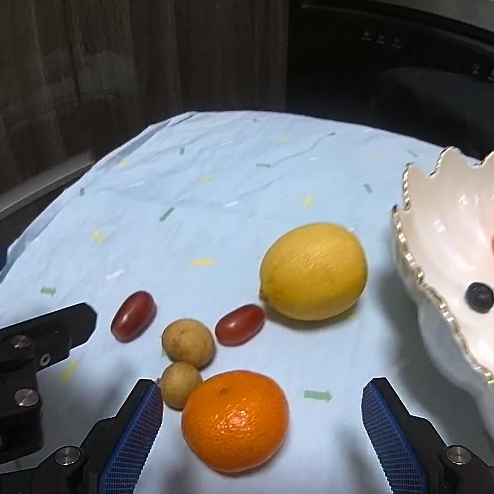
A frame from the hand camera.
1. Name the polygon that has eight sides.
octagon
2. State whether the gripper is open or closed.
open
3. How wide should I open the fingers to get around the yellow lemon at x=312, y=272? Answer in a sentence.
It's about 2.3 in across.
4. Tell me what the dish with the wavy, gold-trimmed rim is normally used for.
holding or serving food
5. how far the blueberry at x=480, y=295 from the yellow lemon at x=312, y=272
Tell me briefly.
About 4.7 in, straight-line.
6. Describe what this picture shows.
A robot gripper reaches over a table with a light blue cloth, where a lemon, a mandarin-like orange fruit, two small red fruits and two small round brown fruits lie beside a white scalloped bowl holding a dark berry.
